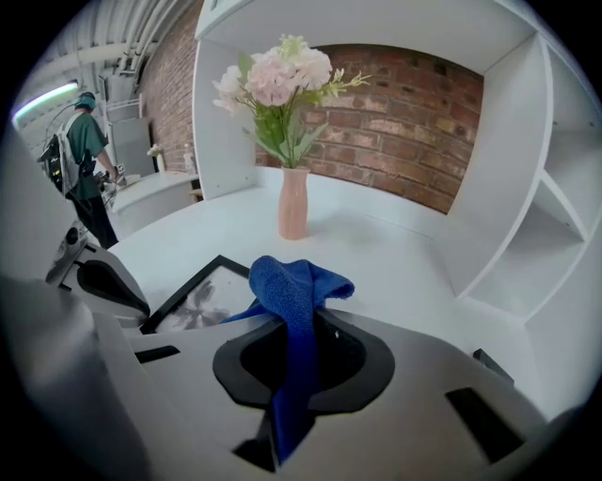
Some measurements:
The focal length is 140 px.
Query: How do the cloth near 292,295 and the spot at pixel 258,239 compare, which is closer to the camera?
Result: The cloth near 292,295.
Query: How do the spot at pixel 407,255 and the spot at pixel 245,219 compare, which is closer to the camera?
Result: The spot at pixel 407,255.
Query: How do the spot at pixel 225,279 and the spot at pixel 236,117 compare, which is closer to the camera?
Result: The spot at pixel 225,279.
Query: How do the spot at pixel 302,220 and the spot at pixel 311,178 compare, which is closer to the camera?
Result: The spot at pixel 302,220.
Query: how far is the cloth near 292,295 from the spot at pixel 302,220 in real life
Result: 178 mm.
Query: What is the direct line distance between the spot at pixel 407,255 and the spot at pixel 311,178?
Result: 356 mm.
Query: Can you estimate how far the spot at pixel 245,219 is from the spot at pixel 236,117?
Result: 369 mm.
